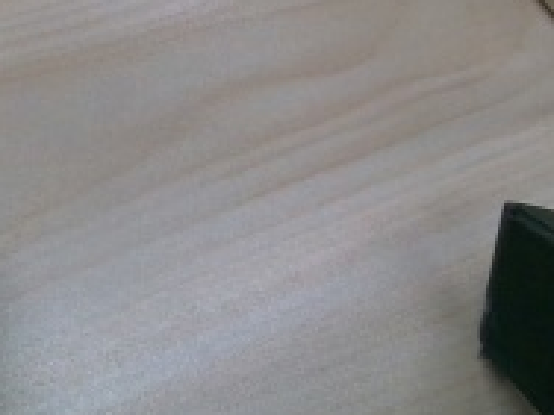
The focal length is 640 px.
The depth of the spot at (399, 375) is 13.0 cm.
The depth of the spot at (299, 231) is 14.1 cm.
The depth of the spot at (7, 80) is 14.8 cm.
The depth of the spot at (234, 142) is 14.9 cm.
